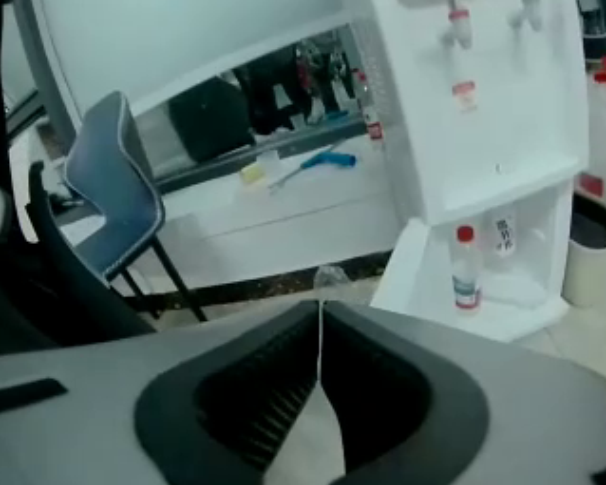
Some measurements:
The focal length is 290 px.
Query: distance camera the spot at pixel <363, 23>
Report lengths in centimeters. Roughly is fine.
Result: 33 cm.
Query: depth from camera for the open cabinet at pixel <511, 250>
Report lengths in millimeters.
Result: 578 mm.
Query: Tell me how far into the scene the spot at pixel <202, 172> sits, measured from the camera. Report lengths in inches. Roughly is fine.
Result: 45 in.
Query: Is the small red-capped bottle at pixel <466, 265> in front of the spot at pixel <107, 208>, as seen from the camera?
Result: Yes.
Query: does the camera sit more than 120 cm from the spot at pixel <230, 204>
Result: No.
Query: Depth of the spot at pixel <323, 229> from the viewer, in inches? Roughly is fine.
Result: 34 in.
